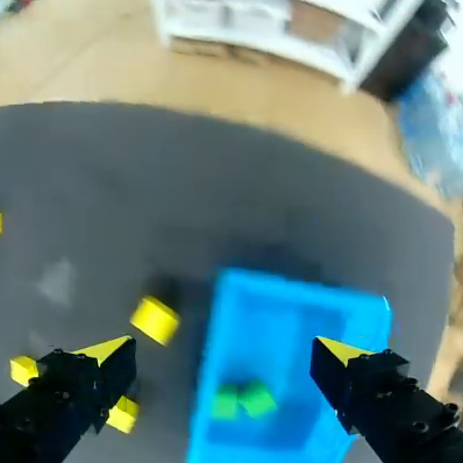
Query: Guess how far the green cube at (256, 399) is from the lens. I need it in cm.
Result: The green cube at (256, 399) sits about 22.2 cm away.
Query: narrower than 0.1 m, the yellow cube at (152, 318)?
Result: yes
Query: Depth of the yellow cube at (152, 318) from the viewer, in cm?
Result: It's roughly 22.1 cm from the lens.
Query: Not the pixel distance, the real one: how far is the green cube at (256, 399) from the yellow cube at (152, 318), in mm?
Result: Straight line: 134 mm.
